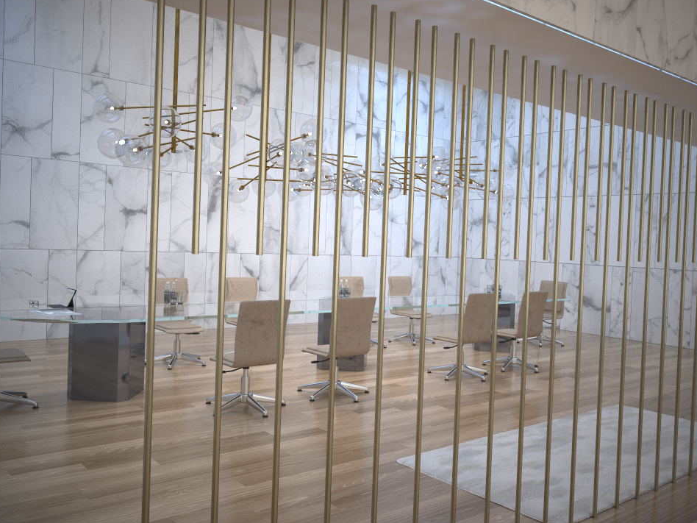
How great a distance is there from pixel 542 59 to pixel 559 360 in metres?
6.30

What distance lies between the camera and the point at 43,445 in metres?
4.65

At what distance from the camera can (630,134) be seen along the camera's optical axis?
1121 cm

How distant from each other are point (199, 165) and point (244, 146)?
29.6ft

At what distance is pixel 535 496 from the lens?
3.96 metres

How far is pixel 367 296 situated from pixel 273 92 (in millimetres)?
4696

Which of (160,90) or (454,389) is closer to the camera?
(160,90)

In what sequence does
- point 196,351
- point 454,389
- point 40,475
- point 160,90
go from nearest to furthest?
1. point 160,90
2. point 40,475
3. point 454,389
4. point 196,351

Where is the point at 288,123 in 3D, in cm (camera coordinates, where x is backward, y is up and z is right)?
(-231, 49, -21)

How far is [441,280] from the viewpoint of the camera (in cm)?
1399

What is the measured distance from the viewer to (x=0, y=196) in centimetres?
868

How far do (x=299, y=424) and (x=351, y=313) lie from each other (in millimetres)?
1238

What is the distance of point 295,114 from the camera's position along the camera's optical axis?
11.5 meters

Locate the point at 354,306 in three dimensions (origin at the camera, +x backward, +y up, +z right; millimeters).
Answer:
(-6184, -424, 53)

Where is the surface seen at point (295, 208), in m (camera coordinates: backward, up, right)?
(-11.59, 0.94, -0.93)

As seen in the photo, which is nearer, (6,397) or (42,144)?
(6,397)

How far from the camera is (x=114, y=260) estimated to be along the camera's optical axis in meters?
9.65

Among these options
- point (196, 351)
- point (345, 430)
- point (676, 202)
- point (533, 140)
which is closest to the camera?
point (533, 140)

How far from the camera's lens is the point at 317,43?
323cm

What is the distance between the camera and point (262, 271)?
1123 cm

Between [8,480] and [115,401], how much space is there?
6.29ft

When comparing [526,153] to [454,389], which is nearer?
[454,389]

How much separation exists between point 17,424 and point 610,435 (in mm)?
4736
